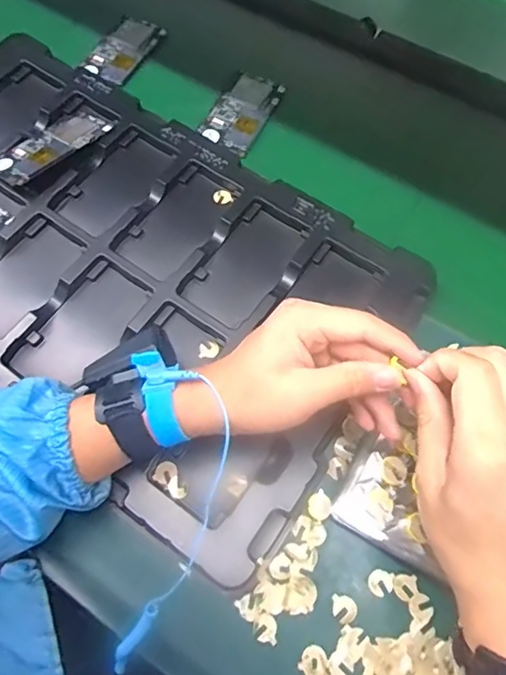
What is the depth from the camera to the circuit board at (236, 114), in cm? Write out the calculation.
Edge pixels: (262, 77), (219, 145)
True size parallel to the image plane ~ 9.3 cm
Size in the image = sqrt((262 - 219)**2 + (145 - 77)**2) = 80 px
Focal length ~ 510 px
Distance = focal length * true size / size in the image = 510 * 9.3 / 80 = 59.3 cm
